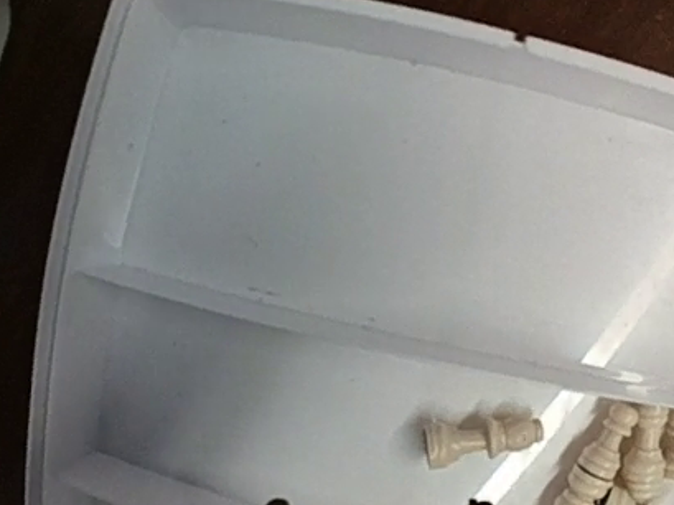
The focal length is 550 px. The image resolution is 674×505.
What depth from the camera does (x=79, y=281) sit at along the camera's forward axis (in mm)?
181

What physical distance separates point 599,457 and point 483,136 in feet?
0.41

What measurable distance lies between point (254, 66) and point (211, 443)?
5.69 inches

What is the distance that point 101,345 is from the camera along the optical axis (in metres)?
0.20

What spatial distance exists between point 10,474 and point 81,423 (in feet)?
0.23

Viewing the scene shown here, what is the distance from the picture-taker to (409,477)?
195mm

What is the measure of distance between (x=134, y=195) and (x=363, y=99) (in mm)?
94

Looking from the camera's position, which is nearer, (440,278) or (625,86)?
(625,86)

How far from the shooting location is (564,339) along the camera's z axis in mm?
188

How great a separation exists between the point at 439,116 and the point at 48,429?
181 millimetres

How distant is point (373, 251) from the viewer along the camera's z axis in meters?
0.20

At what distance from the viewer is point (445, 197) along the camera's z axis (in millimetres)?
193

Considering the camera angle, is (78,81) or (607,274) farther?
(78,81)

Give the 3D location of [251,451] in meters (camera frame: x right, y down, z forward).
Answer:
(-0.033, 0.076, 0.202)

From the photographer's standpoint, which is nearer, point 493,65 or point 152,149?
point 493,65

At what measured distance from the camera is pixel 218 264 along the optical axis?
0.667 ft

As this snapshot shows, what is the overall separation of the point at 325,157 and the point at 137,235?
78 millimetres

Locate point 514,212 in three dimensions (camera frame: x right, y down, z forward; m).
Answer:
(0.063, -0.014, 0.190)

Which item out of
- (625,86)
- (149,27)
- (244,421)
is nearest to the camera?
(625,86)

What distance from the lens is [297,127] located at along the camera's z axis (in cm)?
19.9

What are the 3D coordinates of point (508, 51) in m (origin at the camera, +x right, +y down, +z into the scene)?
(0.053, -0.063, 0.160)

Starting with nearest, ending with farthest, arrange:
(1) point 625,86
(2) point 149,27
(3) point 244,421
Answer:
(1) point 625,86, (2) point 149,27, (3) point 244,421

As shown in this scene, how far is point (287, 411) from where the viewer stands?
0.20m
